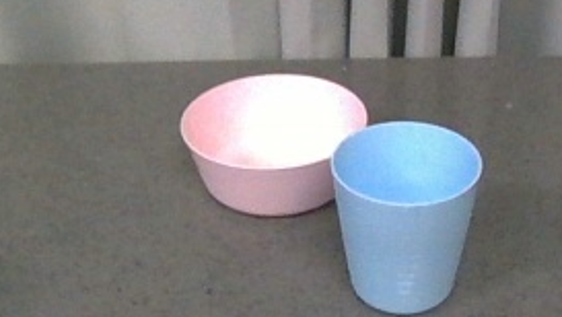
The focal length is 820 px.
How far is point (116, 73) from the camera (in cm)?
68.9
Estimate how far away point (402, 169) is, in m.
0.46
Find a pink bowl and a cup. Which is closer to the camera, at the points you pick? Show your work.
Pink bowl: at (262, 134), depth ≈ 57.7 cm
Cup: at (404, 175), depth ≈ 45.5 cm
Compare the depths: 45.5 < 57.7
Answer: cup
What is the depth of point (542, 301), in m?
0.45
